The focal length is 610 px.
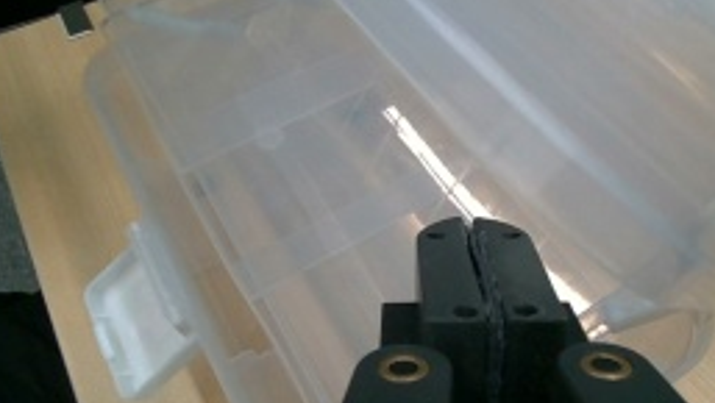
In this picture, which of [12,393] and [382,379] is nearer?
[382,379]

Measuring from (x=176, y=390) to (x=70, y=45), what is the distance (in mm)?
338

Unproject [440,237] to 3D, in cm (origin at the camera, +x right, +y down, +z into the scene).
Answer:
(1.5, 0.7, 10.9)

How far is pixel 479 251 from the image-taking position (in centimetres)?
10.2

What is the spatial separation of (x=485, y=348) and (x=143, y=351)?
0.243 metres

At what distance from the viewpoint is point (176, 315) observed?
0.260 metres

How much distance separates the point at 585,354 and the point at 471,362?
15mm

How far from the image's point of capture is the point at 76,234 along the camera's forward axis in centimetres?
41.7

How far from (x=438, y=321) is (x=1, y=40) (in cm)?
59.1

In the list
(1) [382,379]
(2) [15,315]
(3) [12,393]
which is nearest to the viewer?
(1) [382,379]

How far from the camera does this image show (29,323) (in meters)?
0.440

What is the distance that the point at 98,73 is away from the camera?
0.361 m

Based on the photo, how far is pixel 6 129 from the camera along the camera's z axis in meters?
0.486

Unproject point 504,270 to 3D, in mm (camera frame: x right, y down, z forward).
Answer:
(22, 11, 90)

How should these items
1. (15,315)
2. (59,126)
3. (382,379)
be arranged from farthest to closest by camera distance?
1. (59,126)
2. (15,315)
3. (382,379)

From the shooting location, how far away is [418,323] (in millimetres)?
85

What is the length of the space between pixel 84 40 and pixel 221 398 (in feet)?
1.169

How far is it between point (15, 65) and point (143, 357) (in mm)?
358

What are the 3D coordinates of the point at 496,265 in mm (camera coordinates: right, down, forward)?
(21, 10, 91)

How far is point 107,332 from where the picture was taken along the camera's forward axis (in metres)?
0.295

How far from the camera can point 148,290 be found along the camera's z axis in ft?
0.982

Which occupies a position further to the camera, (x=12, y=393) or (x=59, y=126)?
(x=59, y=126)

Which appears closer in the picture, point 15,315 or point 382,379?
point 382,379
